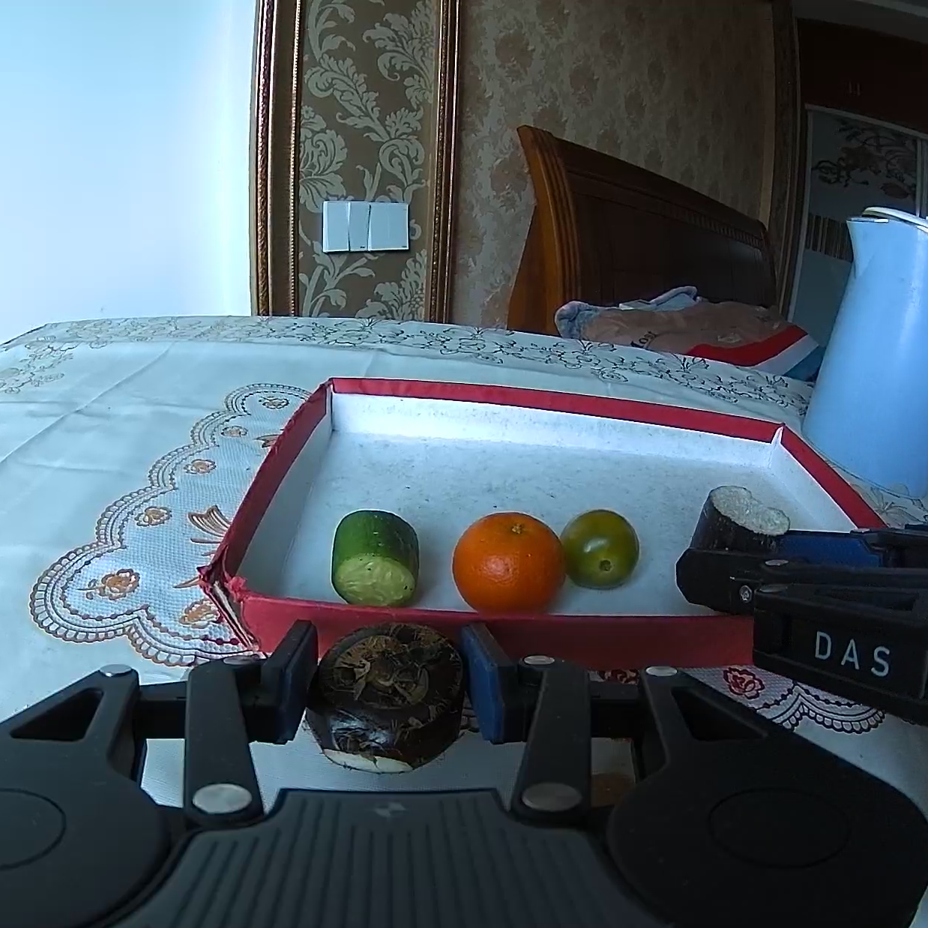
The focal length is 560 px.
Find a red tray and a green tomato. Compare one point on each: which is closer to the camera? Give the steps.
Red tray: at (552, 405), depth ≈ 33.3 cm
Green tomato: at (602, 547), depth ≈ 21.3 cm
Compare the depths: 21.3 < 33.3
Closer to the camera: green tomato
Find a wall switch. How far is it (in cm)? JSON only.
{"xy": [360, 223], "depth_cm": 89.2}
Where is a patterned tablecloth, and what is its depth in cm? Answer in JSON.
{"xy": [19, 466], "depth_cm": 30.0}
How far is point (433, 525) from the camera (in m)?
0.265
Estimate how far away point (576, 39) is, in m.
1.008
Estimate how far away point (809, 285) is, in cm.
254.1
